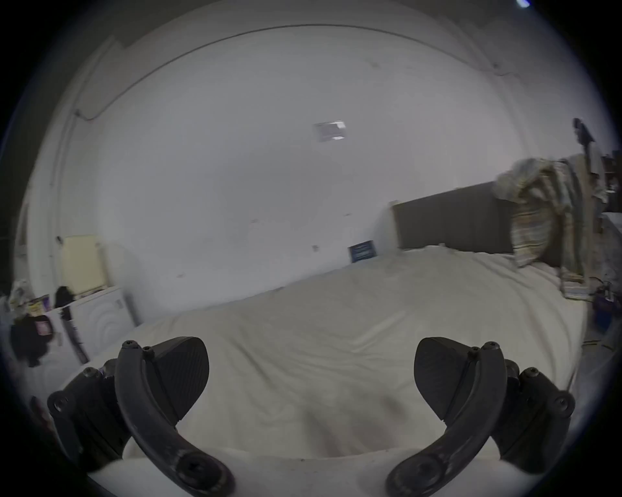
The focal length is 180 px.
The point at (371, 104) and the point at (279, 200): distance, in centimeters? 119.2 cm
i need the depth for the point at (245, 119)
Report lengths in centimeters. 107.1 cm
Quick one: depth of the point at (249, 202), in centimeters? 112.5 cm
How far is the point at (371, 104) from where the picture was taken, in centimeters? 122.6 cm
Tell me the distance between the point at (245, 119) and the point at (191, 108). Report lengths in centimeters. 50.8 cm
How far back from the lens is the point at (156, 318), in centimeters? 102.9 cm
What depth does the camera see the point at (281, 187) at, in centimeters? 115.7 cm
How much distance lies between the point at (156, 318) and the point at (249, 202), point to point, in centimeters? 116.0 cm
